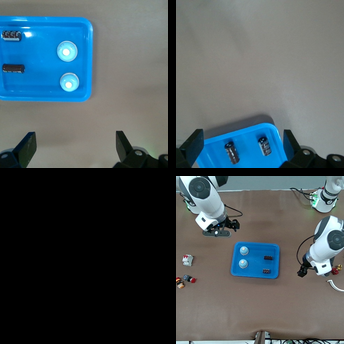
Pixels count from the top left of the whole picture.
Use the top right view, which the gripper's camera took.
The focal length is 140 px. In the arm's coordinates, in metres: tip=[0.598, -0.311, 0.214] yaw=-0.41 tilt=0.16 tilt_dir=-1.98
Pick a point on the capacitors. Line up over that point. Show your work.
Capacitors: pixel (231, 153)
Spot straight below the gripper: (248, 88)
Offset right in the picture ≈ -0.054 m
Offset up in the picture ≈ -0.191 m
Picture right, in the arm's axes = (cos(yaw), sin(yaw)) = (cos(-0.41), sin(-0.41)) = (0.917, -0.399)
Picture up, in the arm's axes = (-sin(yaw), cos(yaw)) = (0.399, 0.917)
Move = offset right × picture right + offset up × picture up = -0.054 × (0.917, -0.399) + (-0.191) × (0.399, 0.917) = (-0.126, -0.154) m
Target = tip + move = (0.598, -0.311) + (-0.126, -0.154) = (0.472, -0.465) m
Distance to move = √((-0.126)² + (-0.154)²) = 0.199 m
Already lined up (within 0.02 m)? 0.199 ≥ 0.02, so no
